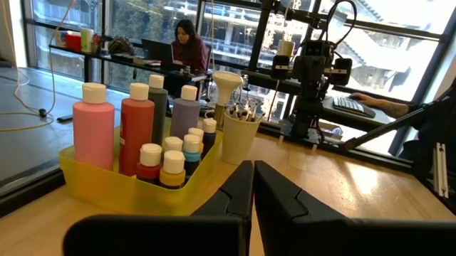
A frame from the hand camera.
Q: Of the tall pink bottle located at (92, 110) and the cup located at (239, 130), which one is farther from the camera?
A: The cup.
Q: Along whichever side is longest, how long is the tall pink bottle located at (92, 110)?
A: 4.3 in.
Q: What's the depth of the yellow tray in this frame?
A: 12.1 in.
